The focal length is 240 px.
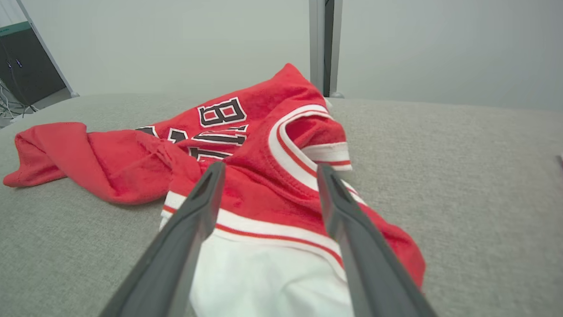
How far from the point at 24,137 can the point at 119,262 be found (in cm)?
21.9

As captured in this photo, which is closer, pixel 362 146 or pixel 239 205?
pixel 239 205

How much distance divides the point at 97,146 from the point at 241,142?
0.508 feet

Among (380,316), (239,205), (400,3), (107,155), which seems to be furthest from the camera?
(400,3)

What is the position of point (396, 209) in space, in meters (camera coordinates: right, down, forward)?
(0.083, 0.037, 0.172)

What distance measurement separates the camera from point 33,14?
71.8 cm

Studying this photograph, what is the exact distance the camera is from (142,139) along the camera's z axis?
222mm

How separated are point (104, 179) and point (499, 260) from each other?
28.9 cm

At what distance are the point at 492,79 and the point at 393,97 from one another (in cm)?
20.7

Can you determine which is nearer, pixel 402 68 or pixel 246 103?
pixel 246 103

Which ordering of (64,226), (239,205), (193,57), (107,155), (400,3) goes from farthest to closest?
(193,57)
(400,3)
(107,155)
(64,226)
(239,205)

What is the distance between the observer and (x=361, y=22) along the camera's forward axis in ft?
1.75

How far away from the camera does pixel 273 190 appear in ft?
0.52

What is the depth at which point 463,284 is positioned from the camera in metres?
0.13

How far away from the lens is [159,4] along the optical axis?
24.02 inches

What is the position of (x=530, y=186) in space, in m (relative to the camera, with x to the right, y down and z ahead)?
(0.195, 0.022, 0.180)

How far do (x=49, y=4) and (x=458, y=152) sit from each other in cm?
113.9

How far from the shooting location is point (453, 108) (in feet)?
1.01

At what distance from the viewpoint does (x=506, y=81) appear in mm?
518

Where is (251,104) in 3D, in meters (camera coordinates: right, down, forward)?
(-0.029, -0.052, 0.223)

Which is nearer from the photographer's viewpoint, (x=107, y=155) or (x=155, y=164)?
(x=155, y=164)

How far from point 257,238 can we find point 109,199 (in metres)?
0.13

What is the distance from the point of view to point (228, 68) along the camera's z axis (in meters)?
0.67
